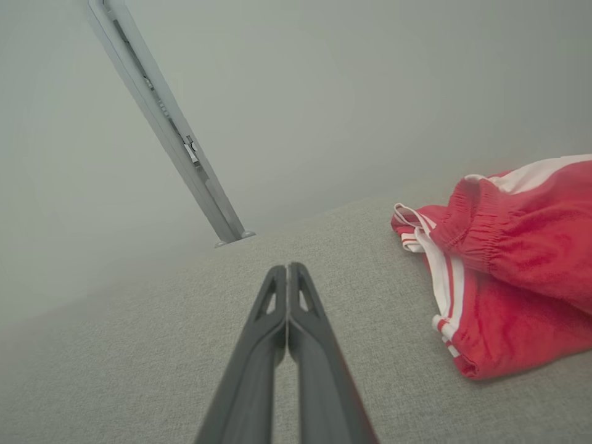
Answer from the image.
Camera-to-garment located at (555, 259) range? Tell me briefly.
Approximately 0.188 m.
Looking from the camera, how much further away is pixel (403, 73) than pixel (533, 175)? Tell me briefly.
Roughly 0.335 m farther from the camera.
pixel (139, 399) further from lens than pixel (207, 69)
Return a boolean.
false
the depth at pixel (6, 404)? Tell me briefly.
I'd say 0.316 m.
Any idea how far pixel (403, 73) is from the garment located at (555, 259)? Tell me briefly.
That's roughly 0.497 m.
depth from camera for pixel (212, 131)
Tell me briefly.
Somewhere near 0.649 m.
